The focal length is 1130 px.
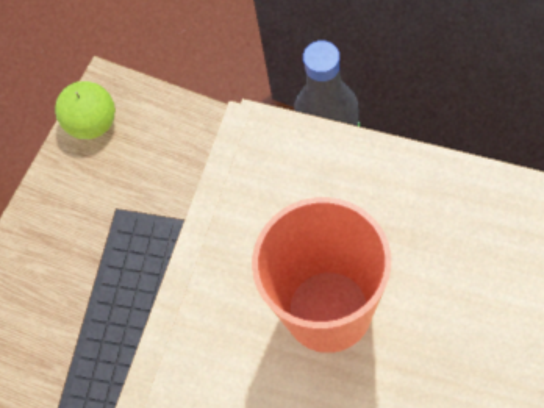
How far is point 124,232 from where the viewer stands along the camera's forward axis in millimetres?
1159

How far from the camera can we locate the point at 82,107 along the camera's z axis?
117.5 cm

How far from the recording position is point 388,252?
542 millimetres

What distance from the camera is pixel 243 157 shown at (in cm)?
65.6

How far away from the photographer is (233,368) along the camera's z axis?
1.990ft

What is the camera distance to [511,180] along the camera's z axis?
635mm

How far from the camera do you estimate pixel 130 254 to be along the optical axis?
3.763 feet
